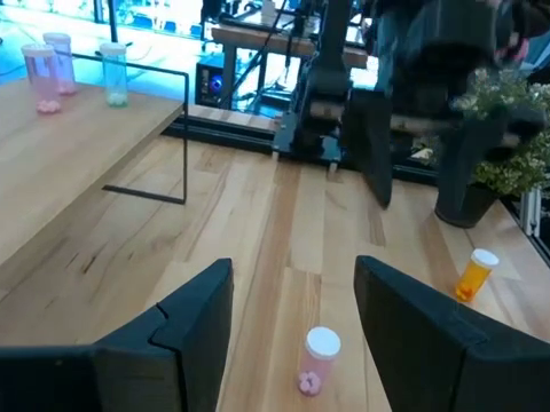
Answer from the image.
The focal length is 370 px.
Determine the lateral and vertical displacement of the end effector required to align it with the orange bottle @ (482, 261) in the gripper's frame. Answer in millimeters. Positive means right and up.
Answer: 236, -138
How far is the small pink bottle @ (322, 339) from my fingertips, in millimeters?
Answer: 202
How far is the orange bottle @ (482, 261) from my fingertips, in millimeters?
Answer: 383
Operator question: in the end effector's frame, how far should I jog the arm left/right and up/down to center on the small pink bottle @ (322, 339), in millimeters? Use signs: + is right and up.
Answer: 39, -139
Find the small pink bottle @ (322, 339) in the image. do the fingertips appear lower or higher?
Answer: higher
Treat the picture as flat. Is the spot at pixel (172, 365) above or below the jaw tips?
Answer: below
